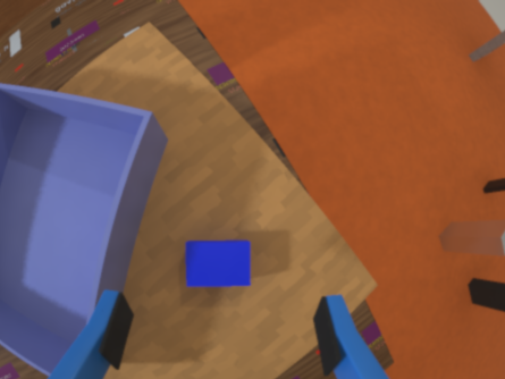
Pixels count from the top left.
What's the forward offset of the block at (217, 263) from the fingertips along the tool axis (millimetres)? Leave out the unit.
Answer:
71
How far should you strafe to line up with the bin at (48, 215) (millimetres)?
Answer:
left by 191
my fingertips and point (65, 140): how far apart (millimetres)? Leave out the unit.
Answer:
237
